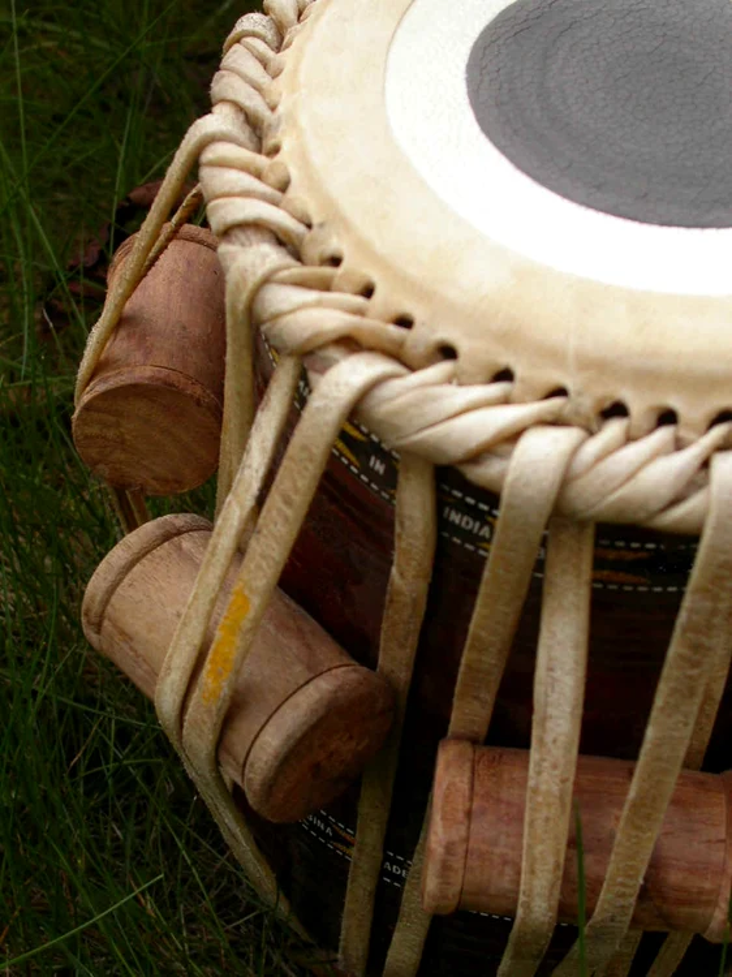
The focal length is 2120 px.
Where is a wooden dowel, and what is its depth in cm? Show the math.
Position in the image: (275, 687)
Opposite edges: (111, 554), (358, 773)
Apparent size = sqrt((358 - 111)^2 + (773 - 554)^2) = 330 px
Physical size: about 8.0 cm
Distance from the camera = focal length * physical size / apparent size = 2120 * 8.0 / 330 = 51.4 cm
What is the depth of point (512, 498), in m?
0.46
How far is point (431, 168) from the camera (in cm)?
49.1
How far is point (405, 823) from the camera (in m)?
0.55
